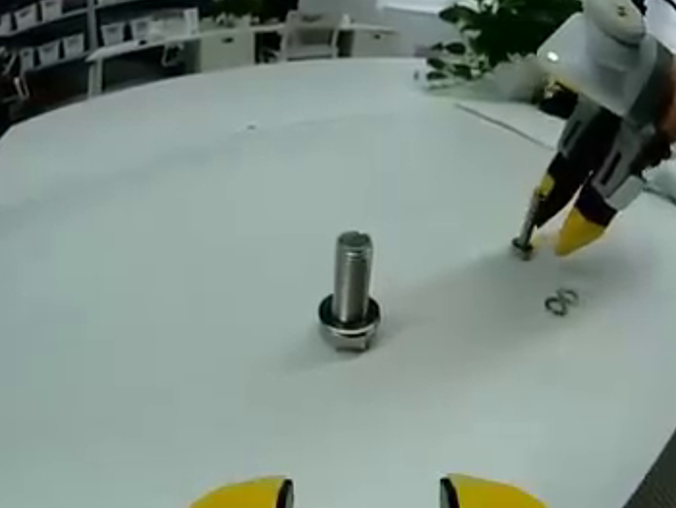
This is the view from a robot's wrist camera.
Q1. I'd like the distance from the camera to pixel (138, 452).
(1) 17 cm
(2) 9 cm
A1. (1) 17 cm

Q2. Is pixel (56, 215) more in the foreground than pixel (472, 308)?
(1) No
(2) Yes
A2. (1) No

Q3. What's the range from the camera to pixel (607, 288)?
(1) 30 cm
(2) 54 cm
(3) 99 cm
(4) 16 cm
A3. (1) 30 cm

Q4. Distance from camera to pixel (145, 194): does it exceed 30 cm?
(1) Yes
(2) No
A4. (1) Yes

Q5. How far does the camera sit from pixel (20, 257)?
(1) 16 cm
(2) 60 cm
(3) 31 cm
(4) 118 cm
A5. (3) 31 cm

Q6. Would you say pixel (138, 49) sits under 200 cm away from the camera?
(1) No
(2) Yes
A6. (1) No

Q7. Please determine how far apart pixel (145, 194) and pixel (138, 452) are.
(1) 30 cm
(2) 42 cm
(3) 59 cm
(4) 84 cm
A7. (1) 30 cm

